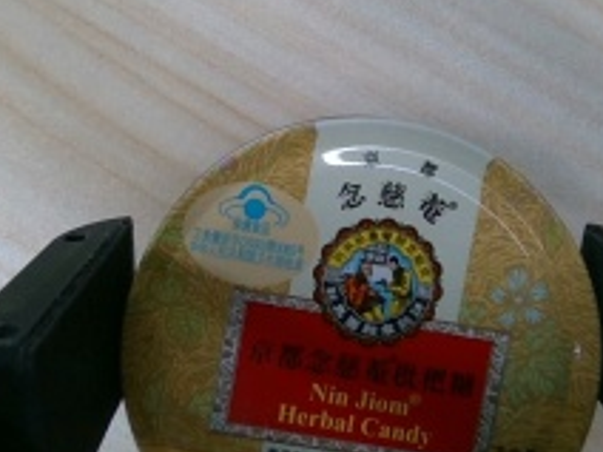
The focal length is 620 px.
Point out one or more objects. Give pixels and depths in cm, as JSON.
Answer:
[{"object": "round gold candy tin", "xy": [362, 351], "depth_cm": 8.0}]

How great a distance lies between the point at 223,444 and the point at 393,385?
23 millimetres

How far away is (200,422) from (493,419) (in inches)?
1.49

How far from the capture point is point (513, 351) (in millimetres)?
80

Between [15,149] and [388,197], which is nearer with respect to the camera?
[388,197]

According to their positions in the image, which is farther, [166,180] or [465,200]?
[166,180]

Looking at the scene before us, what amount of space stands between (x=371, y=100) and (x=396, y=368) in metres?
0.058

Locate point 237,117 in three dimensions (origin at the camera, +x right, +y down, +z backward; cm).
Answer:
(-1.2, -2.1, -11.9)

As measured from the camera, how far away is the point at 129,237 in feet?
0.303

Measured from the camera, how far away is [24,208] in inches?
4.71

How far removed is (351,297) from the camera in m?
0.079

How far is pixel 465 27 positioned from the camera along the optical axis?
0.119m

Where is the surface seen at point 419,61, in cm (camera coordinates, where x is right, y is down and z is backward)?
(2.3, -3.2, -11.9)

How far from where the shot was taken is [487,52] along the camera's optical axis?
11.9 centimetres

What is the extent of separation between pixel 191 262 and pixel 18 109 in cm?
6.3

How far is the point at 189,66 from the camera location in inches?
4.68

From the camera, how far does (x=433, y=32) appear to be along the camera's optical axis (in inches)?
4.68
